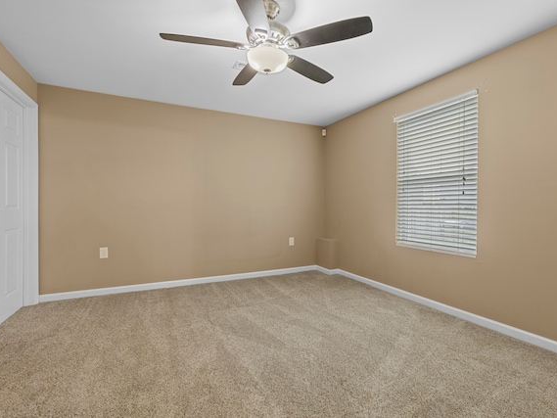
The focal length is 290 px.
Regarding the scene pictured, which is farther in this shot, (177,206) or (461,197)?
(177,206)

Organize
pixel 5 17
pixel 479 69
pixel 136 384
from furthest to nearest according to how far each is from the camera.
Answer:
pixel 479 69
pixel 5 17
pixel 136 384

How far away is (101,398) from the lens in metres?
1.65

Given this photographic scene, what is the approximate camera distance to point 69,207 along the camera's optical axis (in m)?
3.43

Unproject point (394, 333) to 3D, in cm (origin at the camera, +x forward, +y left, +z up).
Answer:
(243, -97, -104)

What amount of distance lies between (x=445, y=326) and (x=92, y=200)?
395 cm

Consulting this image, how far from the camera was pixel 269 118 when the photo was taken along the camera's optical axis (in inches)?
175

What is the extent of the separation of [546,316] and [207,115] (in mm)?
4115

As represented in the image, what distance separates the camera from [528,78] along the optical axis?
2.24 m

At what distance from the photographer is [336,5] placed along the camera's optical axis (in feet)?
6.34

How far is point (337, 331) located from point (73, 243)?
10.1 feet

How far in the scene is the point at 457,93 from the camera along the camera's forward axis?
2.75 meters

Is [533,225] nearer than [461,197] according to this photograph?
Yes

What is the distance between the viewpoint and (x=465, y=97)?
8.82 ft

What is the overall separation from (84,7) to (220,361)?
8.38 feet

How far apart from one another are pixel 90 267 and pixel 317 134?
3.66 m

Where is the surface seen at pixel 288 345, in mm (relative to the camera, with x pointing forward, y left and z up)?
(2245, -77, -1040)

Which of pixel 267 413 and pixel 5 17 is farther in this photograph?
pixel 5 17

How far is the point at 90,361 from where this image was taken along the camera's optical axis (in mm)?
2043

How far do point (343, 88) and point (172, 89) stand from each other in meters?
1.92

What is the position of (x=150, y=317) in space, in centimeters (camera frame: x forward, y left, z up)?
(282, 121, -103)

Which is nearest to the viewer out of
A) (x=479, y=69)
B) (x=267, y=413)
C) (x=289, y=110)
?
(x=267, y=413)

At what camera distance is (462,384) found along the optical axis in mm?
1724
